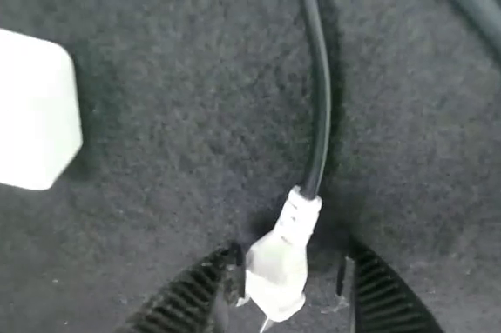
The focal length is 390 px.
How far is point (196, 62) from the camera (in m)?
0.090
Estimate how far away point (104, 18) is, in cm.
8.6
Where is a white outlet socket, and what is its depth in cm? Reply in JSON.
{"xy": [35, 108], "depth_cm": 8.7}
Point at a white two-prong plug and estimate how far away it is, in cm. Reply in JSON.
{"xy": [279, 265], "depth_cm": 11.9}
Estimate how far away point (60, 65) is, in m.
0.092
